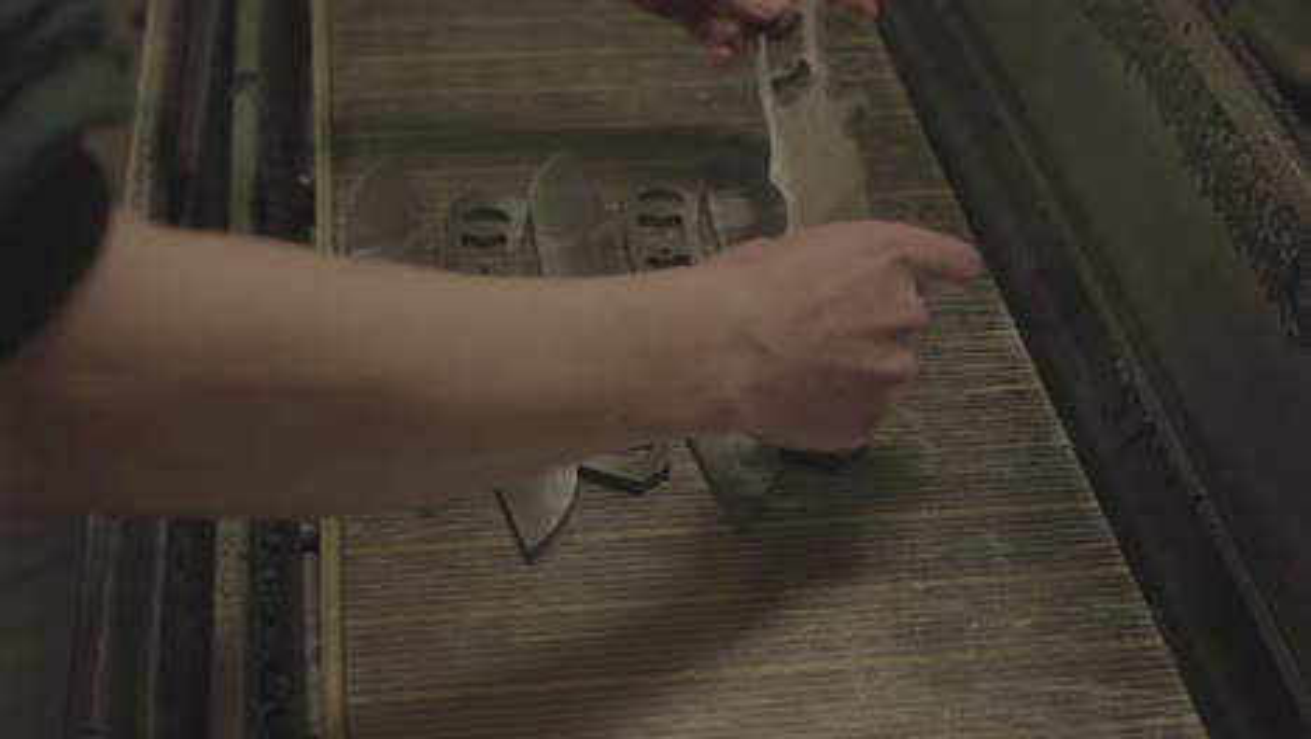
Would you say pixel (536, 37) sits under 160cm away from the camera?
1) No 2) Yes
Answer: 2
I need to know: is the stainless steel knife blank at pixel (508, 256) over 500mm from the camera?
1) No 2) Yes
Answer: 2
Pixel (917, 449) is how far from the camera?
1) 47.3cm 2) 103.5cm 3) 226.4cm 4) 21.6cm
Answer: 2
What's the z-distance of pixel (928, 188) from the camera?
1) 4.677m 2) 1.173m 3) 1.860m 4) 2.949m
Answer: 2
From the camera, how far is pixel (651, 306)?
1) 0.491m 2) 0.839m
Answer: 2
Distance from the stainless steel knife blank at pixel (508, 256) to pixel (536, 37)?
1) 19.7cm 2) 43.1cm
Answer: 1
